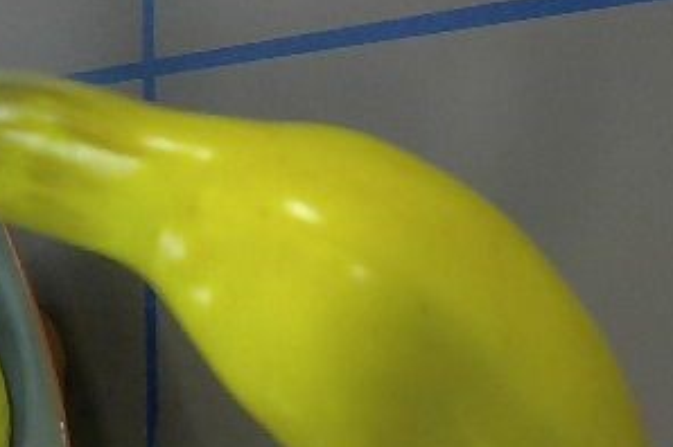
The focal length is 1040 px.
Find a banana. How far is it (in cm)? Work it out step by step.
Pixel: (369, 305)
Endpoints: (247, 407), (451, 178)
Apparent span = √((451 − 247)² + (407 − 178)²) = 307 px
Real span ≈ 3.8 cm
Distance = focal length × real span / apparent span = 1040 × 3.8 / 307 = 12.9 cm
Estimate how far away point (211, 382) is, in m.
0.56
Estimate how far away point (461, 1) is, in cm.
48.7
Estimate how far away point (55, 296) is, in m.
0.65
